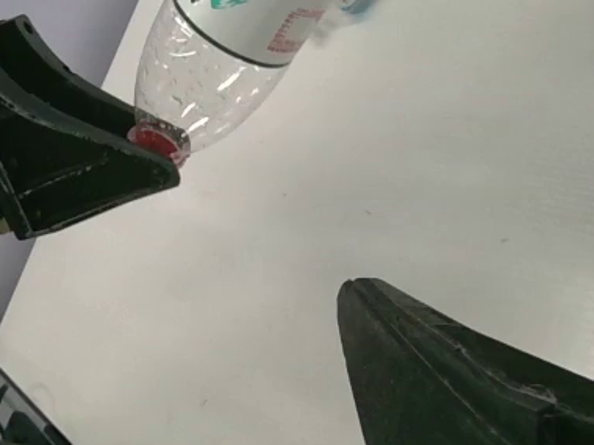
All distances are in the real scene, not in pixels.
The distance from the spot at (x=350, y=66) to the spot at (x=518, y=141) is 0.18 m.
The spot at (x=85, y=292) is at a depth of 0.74 m.
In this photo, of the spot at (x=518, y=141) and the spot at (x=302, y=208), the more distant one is the spot at (x=302, y=208).
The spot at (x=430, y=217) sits 0.49 m from the camera.
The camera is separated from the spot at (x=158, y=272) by 0.67 m.
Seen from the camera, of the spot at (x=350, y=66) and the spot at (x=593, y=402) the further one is the spot at (x=350, y=66).
